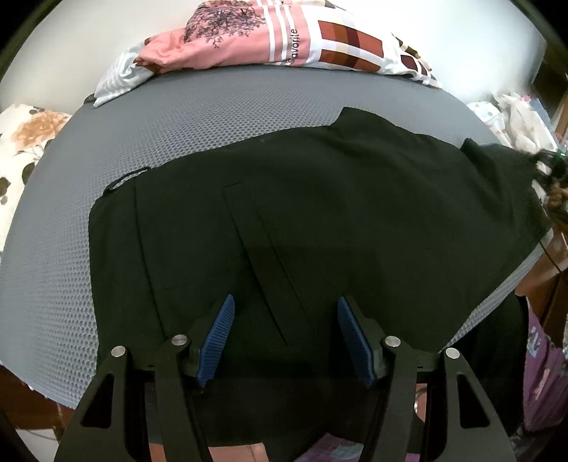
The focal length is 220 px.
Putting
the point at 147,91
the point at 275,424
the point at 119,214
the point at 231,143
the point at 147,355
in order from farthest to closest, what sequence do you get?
1. the point at 147,91
2. the point at 231,143
3. the point at 119,214
4. the point at 275,424
5. the point at 147,355

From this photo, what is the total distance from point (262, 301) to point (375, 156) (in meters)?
0.169

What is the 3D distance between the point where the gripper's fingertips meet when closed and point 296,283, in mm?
11

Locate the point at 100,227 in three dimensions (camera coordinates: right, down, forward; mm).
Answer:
(-154, -10, 135)

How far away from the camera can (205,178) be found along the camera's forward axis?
16.2 centimetres

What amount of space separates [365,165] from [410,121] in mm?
203

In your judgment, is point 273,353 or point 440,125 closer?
point 273,353

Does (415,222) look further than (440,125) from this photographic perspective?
No

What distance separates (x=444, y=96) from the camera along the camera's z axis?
16.81 inches

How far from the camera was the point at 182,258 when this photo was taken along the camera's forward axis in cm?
13.1

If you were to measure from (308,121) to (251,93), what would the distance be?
110mm

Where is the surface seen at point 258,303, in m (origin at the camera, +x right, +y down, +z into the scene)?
(-0.016, 0.037, 0.125)

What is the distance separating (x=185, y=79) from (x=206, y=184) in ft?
1.035

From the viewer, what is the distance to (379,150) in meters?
0.194

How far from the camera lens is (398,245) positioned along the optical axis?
0.490ft

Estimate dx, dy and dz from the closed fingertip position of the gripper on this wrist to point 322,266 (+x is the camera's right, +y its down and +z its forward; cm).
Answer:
(2.4, -1.8, 0.7)

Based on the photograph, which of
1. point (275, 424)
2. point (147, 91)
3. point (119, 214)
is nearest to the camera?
point (275, 424)

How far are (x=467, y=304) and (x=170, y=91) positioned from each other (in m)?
0.485

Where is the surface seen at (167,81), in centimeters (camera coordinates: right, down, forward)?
(-23.0, -31.2, 29.8)

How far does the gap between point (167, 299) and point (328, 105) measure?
0.298 meters

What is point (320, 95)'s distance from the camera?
0.902 ft

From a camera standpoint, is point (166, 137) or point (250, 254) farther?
point (166, 137)

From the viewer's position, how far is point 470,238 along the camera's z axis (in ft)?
0.532

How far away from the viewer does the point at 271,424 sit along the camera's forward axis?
9.1 centimetres

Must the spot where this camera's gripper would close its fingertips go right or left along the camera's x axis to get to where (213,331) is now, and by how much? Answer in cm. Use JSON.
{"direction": "left", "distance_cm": 3.0}

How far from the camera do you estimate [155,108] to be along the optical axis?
9.52 inches

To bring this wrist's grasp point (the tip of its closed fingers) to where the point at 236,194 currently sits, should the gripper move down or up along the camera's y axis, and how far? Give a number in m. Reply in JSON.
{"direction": "up", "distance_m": 0.069}
